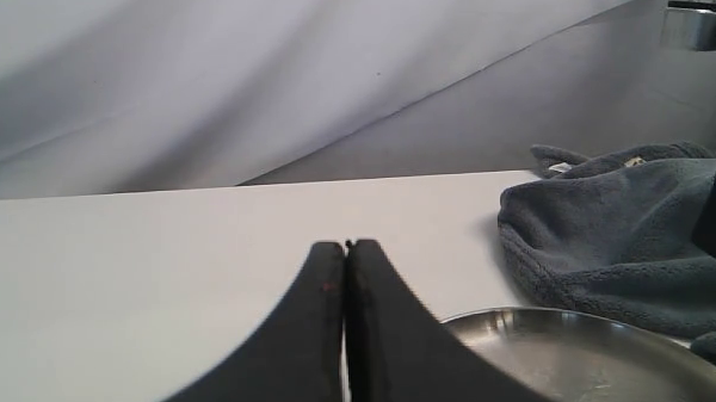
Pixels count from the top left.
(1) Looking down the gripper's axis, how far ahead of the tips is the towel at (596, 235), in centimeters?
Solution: approximately 27.5 cm
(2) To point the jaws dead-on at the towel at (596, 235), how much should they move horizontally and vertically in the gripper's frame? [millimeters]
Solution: 181 mm to the right / 134 mm down
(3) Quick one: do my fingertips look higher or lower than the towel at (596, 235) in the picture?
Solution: lower
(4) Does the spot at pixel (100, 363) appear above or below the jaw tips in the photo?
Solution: below
